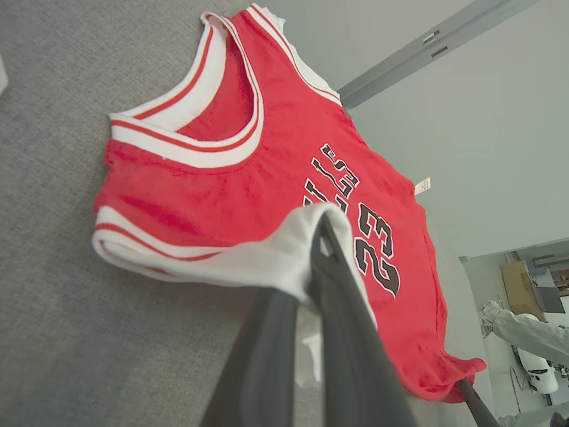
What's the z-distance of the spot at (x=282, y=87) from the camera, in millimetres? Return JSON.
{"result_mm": 285}
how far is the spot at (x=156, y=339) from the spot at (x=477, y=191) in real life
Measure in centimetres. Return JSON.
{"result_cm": 103.4}
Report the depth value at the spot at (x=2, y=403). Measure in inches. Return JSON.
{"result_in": 4.3}
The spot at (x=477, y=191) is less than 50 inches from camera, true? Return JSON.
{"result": true}
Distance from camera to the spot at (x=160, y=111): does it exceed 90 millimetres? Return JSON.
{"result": true}
